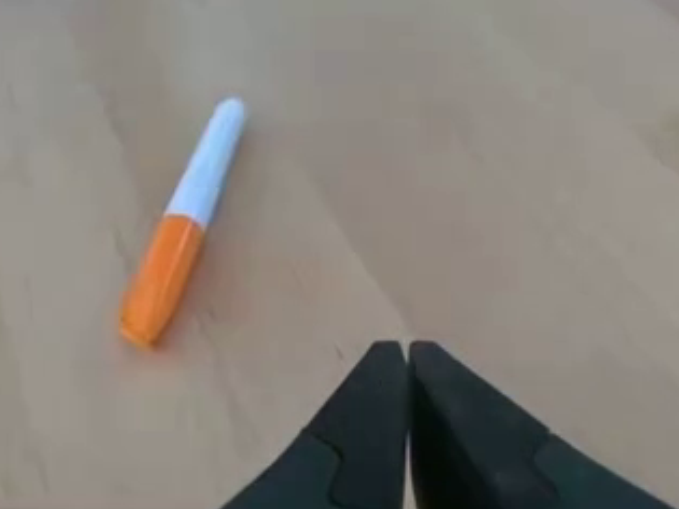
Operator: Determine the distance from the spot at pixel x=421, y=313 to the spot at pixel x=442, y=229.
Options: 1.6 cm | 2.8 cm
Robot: 2.8 cm
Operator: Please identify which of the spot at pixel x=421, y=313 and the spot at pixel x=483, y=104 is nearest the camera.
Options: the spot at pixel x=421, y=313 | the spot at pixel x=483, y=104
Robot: the spot at pixel x=421, y=313
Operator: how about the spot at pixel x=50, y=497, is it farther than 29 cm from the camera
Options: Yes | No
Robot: No
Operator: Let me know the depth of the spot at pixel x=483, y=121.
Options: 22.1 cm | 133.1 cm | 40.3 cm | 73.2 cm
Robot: 22.1 cm
